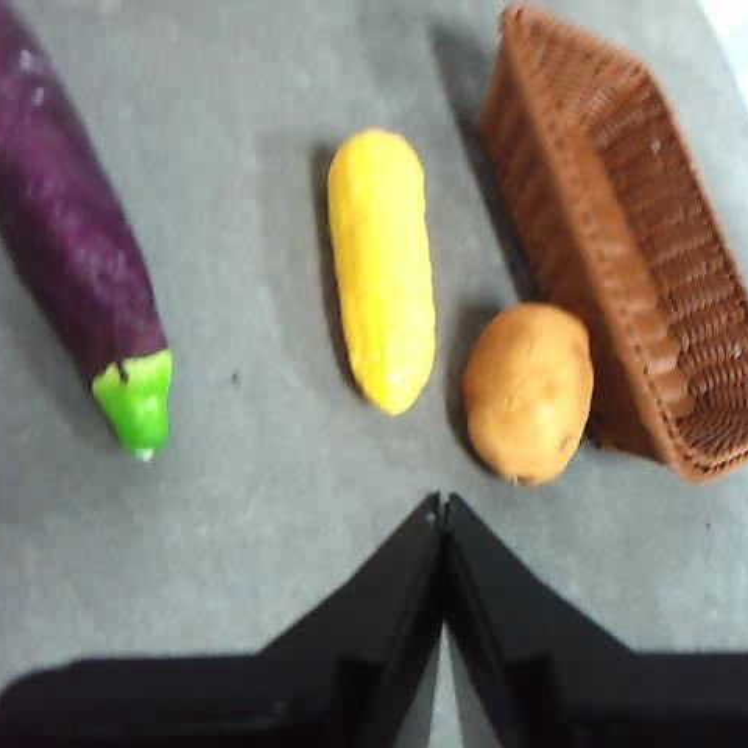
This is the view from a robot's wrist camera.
Question: how far away is the potato at x=529, y=373 from the camera in this shot
Give it in cm. Digits only.
Answer: 32.4

Question: Which is largest, the potato at x=529, y=373 or the corn at x=376, y=172?
Answer: corn

Question: Determine whether the potato at x=529, y=373 is wider than 3 centimeters. True or false?
Answer: true

Question: Distance of the eggplant at x=10, y=128 from the lens in cm? Digits only.
Answer: 21.0

Question: I'm about to grab the corn at x=376, y=172. How wide is it in cm? Digits only.
Answer: 4.2

Question: Which sits in front relative to the camera, the basket at x=614, y=218 or the corn at x=376, y=172?
Answer: corn

